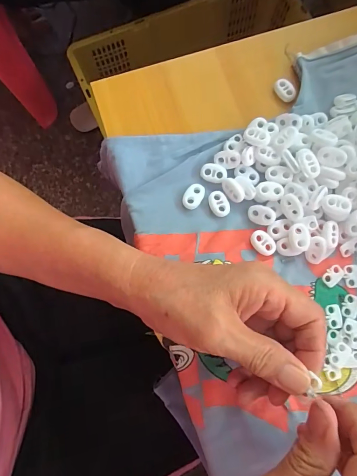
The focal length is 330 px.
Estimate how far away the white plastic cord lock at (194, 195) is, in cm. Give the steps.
Edges: (200, 184), (185, 208)
Physical size ≈ 2.3 cm
Size in the image = √((200 - 185)² + (208 - 184)²) = 28 px
Depth = focal length · physical size / size in the image = 330 · 2.3 / 28 = 27.1 cm
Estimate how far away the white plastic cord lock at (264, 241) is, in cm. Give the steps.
Edges: (253, 232), (273, 254)
Physical size ≈ 2.4 cm
Size in the image = √((273 - 253)² + (254 - 232)²) = 30 px
Depth = focal length · physical size / size in the image = 330 · 2.4 / 30 = 26.4 cm
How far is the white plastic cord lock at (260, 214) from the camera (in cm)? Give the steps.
Edges: (247, 214), (276, 215)
Physical size ≈ 2.3 cm
Size in the image = √((276 - 247)² + (215 - 214)²) = 29 px
Depth = focal length · physical size / size in the image = 330 · 2.3 / 29 = 26.2 cm
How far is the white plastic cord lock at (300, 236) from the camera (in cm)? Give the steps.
Edges: (299, 223), (299, 252)
Physical size ≈ 2.4 cm
Size in the image = 252 - 223 = 29 px
Depth = focal length · physical size / size in the image = 330 · 2.4 / 29 = 27.3 cm
